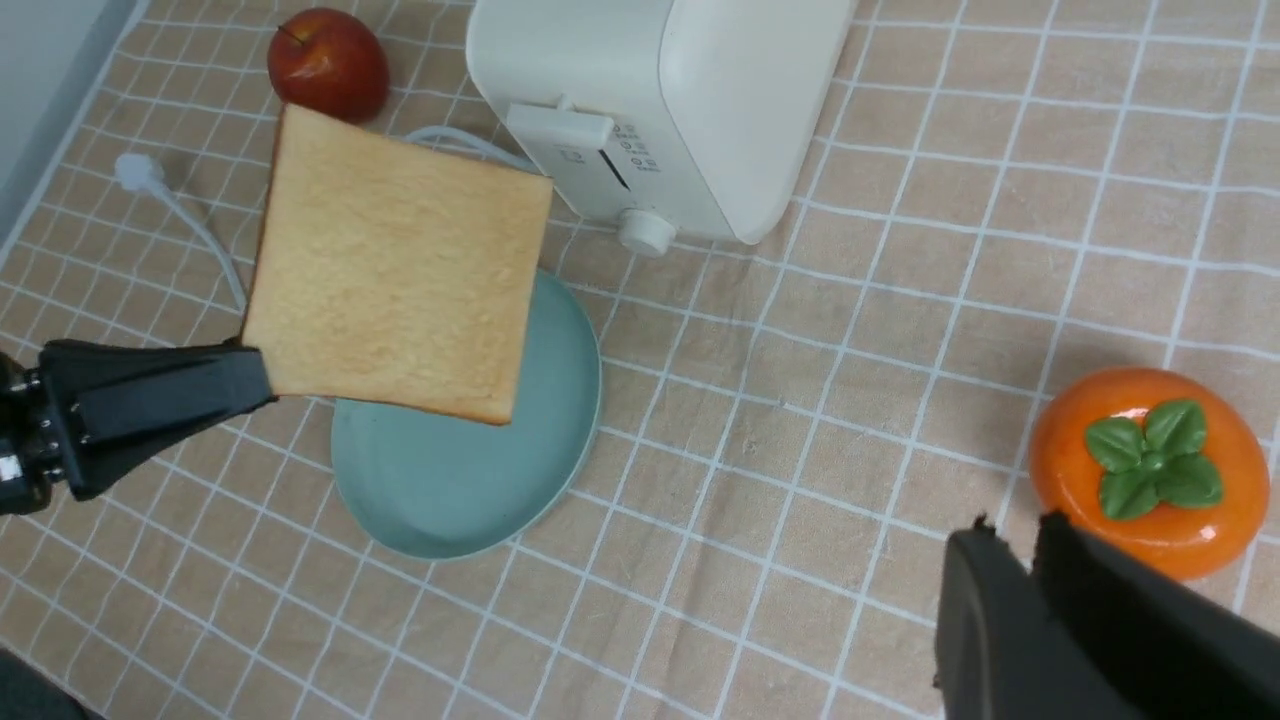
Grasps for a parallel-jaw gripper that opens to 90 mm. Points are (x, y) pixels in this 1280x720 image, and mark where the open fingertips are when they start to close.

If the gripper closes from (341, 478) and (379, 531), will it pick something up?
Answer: No

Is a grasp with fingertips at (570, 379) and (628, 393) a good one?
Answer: No

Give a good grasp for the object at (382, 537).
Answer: [[501, 509], [519, 563]]

